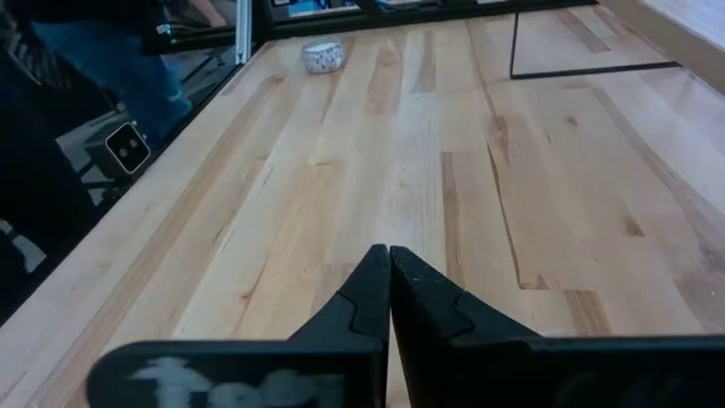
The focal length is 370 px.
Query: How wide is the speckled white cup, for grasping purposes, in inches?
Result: 2.3 in
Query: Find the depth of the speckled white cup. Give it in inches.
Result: 20.8 in
